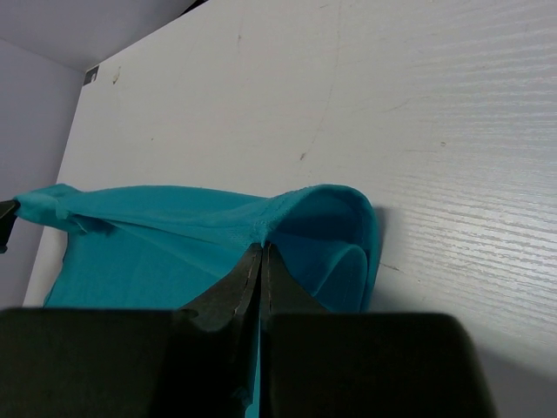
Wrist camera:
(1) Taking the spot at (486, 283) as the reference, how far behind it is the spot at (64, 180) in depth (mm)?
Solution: The extra depth of the spot at (64, 180) over the spot at (486, 283) is 593 mm.
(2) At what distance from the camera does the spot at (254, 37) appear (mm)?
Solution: The spot at (254, 37) sits 307 mm from the camera.
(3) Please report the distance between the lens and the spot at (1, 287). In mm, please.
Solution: The spot at (1, 287) is at a depth of 779 mm.
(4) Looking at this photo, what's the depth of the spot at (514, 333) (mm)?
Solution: The camera is separated from the spot at (514, 333) by 130 mm.
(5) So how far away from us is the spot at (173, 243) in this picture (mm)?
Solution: The spot at (173, 243) lies at roughly 297 mm from the camera.
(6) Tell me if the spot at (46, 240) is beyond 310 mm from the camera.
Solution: yes
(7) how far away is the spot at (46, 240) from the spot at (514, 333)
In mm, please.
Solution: A string stretched from the spot at (514, 333) to the spot at (46, 240) would measure 873 mm.
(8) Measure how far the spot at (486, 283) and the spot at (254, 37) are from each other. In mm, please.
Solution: Between the spot at (486, 283) and the spot at (254, 37), the distance is 274 mm.
